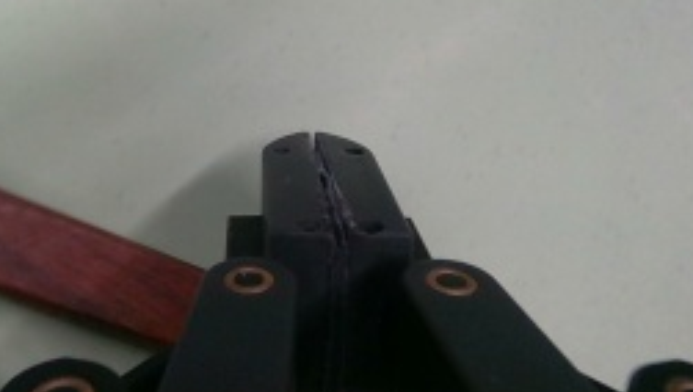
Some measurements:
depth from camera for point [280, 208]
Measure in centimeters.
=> About 8.0 cm
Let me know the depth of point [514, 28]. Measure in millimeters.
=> About 147 mm
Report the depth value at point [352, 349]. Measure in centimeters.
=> About 8.0 cm
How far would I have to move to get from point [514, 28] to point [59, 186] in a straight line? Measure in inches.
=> About 4.3 in
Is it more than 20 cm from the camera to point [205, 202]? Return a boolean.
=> False
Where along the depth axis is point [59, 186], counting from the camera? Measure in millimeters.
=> About 103 mm
